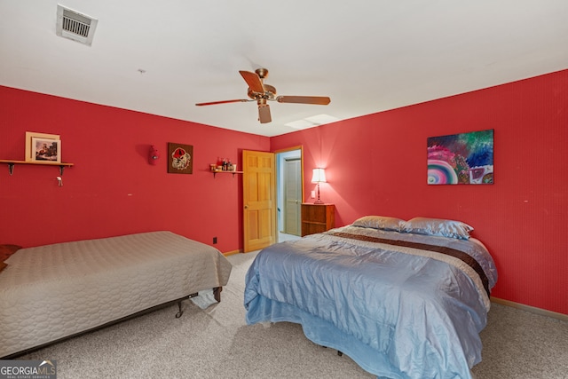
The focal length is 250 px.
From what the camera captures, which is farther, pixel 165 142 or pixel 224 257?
pixel 165 142

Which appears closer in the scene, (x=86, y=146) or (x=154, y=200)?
(x=86, y=146)

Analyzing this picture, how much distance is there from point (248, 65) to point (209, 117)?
1.89m

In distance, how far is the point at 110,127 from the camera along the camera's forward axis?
3438mm

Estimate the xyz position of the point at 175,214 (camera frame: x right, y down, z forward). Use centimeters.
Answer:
(-177, 41, 407)

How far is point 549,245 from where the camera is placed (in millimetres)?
2574

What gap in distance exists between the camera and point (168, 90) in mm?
2893

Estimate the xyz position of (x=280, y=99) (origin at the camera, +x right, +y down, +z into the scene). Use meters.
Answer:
(-0.04, -0.84, 2.33)

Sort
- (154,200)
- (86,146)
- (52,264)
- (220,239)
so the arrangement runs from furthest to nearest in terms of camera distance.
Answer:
(220,239) > (154,200) > (86,146) > (52,264)

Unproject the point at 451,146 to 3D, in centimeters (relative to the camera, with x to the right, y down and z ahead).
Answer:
(210, -55, 313)

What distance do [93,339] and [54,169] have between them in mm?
2111

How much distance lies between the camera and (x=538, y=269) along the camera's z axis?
2.64m

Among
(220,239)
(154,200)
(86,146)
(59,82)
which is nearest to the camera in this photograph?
(59,82)

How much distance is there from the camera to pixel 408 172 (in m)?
3.54

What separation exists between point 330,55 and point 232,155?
3049 mm

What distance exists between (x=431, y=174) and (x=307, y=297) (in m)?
2.41

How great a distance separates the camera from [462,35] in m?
1.92

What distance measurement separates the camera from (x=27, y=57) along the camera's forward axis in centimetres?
216

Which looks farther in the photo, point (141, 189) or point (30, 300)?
point (141, 189)

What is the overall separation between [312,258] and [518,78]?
2.92 meters

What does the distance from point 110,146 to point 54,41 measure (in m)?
1.73

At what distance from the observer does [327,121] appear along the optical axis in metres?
4.30

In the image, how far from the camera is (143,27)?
1777mm
